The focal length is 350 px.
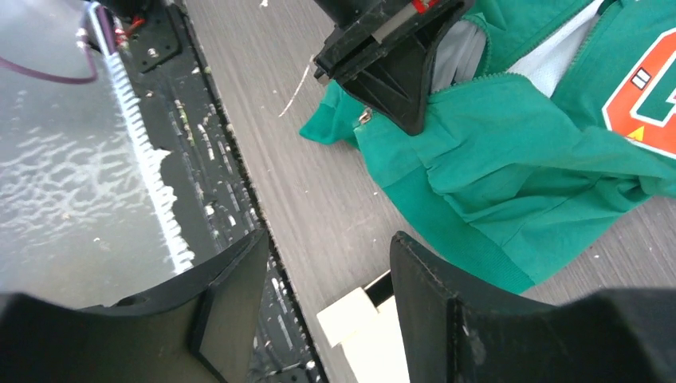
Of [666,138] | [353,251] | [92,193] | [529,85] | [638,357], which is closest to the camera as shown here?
[638,357]

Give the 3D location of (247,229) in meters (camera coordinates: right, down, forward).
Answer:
(-0.102, 0.040, 0.408)

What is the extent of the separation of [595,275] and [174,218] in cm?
45.7

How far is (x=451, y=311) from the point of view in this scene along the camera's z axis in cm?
7.2

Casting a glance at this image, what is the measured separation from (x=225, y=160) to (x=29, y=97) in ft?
1.147

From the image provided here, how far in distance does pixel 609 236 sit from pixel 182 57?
512mm

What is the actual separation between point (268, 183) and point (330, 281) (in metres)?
0.132

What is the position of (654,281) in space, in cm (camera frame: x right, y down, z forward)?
(28.0, 7.5, 29.8)

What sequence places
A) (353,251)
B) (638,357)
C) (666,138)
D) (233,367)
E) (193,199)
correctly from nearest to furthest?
(638,357) → (233,367) → (666,138) → (353,251) → (193,199)

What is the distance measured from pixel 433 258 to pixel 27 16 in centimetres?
70.6

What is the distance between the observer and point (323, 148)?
38.6cm

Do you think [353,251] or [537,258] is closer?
[537,258]

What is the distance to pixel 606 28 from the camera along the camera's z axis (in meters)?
0.280

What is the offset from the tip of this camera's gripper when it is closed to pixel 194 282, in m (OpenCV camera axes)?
(-0.033, 0.004, -0.061)

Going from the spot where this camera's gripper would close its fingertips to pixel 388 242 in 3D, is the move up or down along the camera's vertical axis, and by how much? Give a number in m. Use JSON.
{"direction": "down", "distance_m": 0.030}

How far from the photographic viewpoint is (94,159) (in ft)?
1.538

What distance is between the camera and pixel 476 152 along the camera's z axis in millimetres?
274

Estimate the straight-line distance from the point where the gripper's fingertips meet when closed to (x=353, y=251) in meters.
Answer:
0.228

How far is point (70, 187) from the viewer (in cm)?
47.8

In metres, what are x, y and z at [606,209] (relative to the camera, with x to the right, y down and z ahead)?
(0.225, 0.011, 0.282)

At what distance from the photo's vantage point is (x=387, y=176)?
0.310m

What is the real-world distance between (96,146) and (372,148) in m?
0.398

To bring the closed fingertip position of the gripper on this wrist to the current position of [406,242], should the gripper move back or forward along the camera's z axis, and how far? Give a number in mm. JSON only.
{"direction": "back", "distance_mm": 26}

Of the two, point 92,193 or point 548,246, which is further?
point 92,193

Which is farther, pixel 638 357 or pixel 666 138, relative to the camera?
pixel 666 138

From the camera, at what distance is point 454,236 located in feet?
1.013

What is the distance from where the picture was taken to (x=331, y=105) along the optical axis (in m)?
0.343
